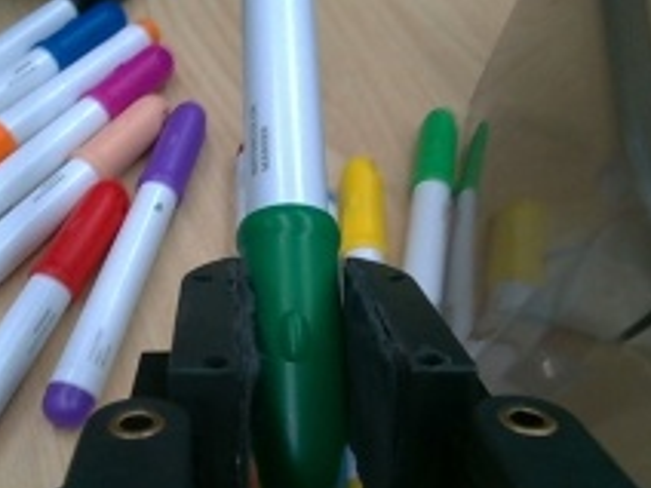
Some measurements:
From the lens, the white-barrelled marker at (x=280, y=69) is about 13.1 cm away.
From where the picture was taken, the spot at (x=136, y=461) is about 5.9 cm away.
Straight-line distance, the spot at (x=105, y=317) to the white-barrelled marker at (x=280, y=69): 10.3 cm.
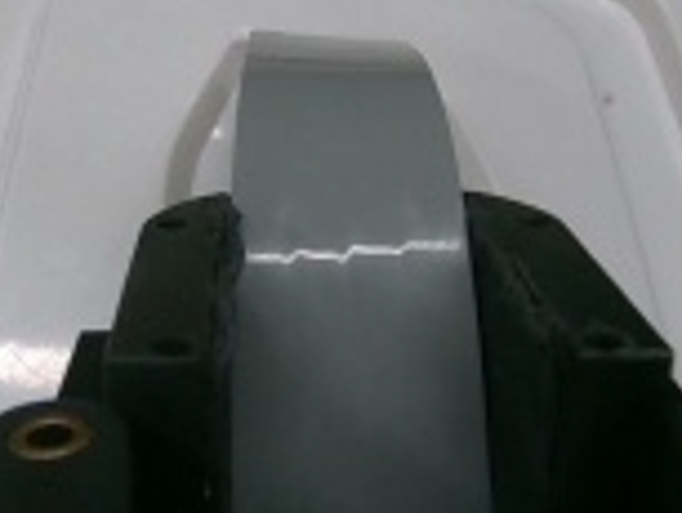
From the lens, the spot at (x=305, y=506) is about 8.6 cm away.
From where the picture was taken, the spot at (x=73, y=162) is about 19.9 cm away.
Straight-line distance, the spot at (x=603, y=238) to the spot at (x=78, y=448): 16.3 cm.
